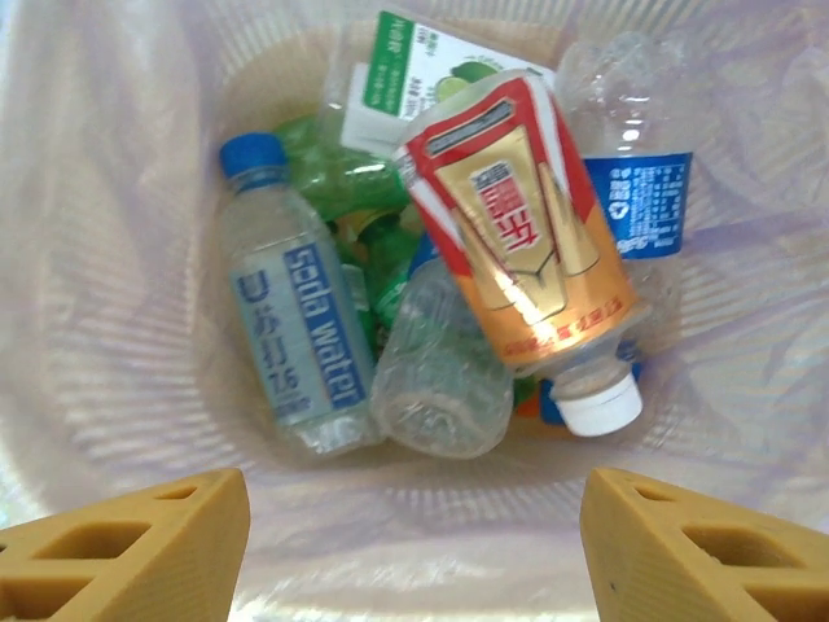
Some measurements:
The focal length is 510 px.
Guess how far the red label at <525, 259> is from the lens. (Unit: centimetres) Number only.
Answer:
17.1
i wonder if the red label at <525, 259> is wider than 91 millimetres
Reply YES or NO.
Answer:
NO
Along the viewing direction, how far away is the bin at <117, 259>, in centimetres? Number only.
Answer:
17.8
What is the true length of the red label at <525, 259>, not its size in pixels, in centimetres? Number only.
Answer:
8.7
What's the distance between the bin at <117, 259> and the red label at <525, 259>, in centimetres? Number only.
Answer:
14.2
